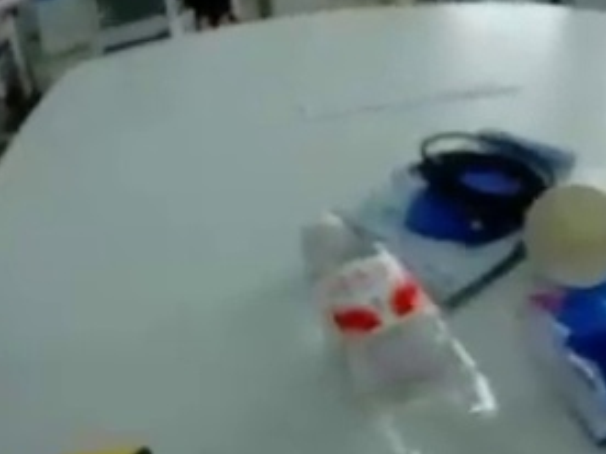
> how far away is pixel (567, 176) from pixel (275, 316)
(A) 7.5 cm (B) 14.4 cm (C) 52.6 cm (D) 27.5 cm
D
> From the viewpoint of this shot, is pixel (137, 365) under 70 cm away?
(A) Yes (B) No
A
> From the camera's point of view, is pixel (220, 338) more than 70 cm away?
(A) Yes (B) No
B
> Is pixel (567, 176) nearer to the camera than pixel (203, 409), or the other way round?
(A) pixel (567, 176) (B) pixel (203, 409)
B
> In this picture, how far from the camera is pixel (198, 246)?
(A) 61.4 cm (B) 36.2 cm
B
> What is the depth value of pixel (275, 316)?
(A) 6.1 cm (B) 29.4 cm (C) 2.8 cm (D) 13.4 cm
B
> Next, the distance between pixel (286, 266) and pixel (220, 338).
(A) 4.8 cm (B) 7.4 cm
B
